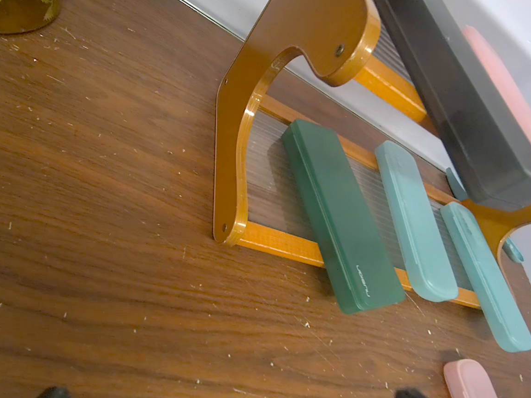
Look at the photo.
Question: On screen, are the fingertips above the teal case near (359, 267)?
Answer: no

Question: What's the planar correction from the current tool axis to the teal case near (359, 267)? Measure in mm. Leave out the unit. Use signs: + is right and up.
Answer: [106, -75]

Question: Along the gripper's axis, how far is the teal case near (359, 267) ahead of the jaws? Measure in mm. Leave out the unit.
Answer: 168

